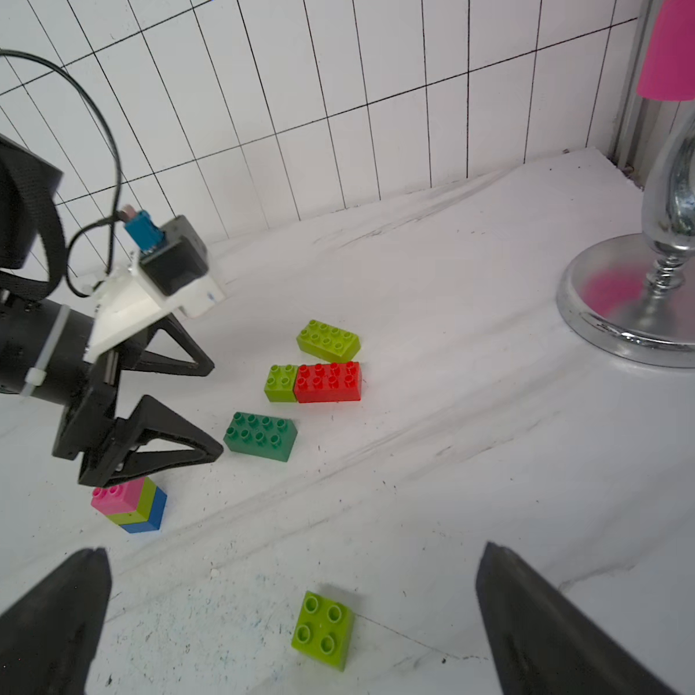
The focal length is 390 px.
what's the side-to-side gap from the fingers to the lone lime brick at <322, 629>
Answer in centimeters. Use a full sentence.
Centering the tool tip on the lone lime brick at <322, 629> calls for a sideways translation of 1.9 centimeters right.

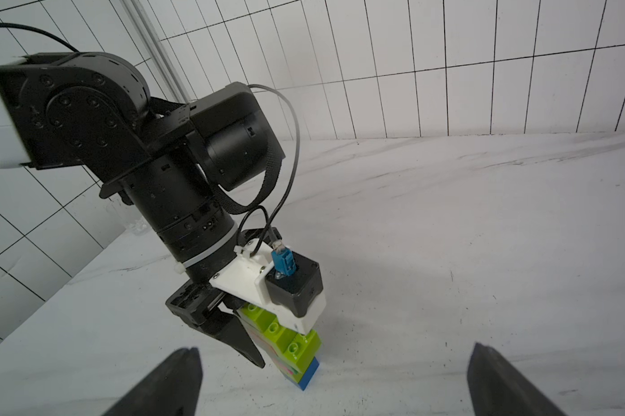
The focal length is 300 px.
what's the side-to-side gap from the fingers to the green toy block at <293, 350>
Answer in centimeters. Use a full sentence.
Centering the tool tip on the green toy block at <293, 350> calls for a sideways translation of 4.0 centimeters left.

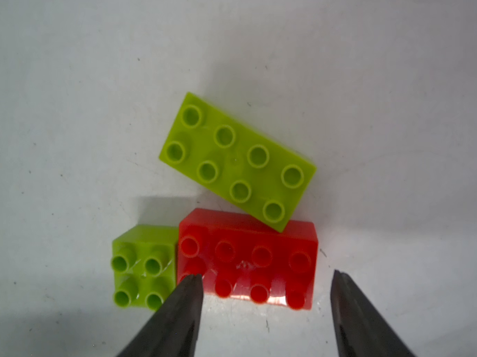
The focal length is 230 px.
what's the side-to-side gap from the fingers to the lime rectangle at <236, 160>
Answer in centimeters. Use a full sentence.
Centering the tool tip on the lime rectangle at <236, 160> calls for a sideways translation of 1.4 centimeters left.

